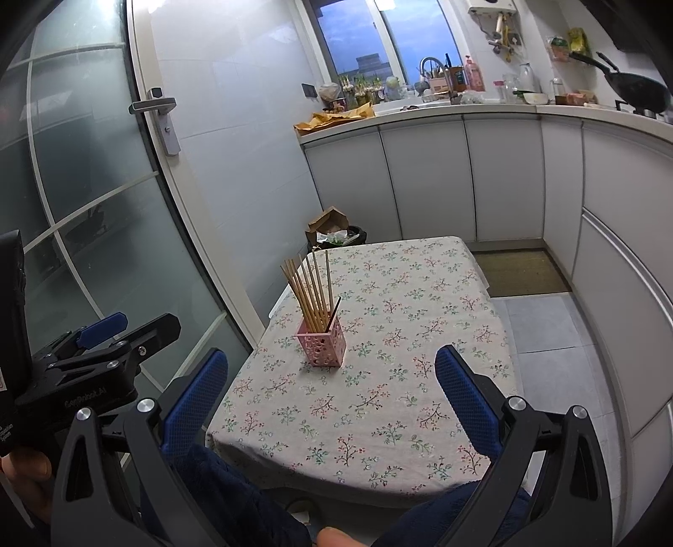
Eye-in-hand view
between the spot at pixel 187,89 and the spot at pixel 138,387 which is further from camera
spot at pixel 187,89
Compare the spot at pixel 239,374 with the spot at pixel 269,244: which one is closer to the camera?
spot at pixel 239,374
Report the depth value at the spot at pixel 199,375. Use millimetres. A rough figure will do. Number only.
92
